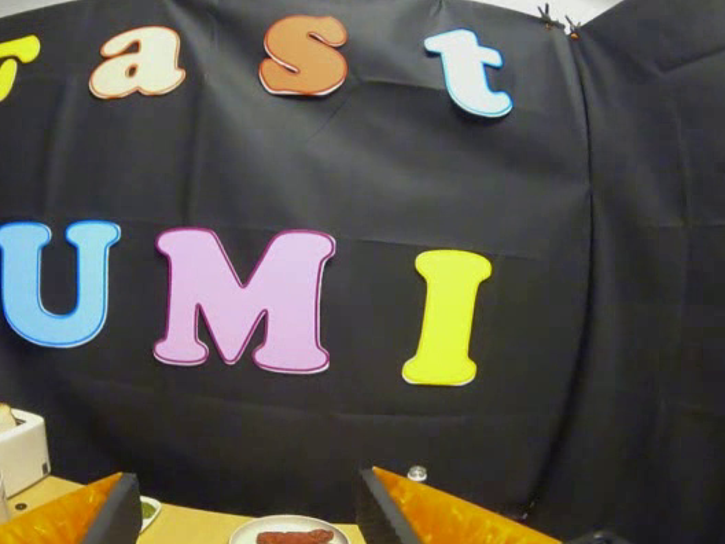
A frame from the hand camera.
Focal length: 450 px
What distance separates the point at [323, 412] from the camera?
846 millimetres
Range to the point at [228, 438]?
818 millimetres
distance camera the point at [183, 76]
831 millimetres
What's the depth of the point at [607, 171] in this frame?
927 millimetres
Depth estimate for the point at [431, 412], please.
880 millimetres
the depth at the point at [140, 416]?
793 millimetres
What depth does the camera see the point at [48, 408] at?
765 millimetres
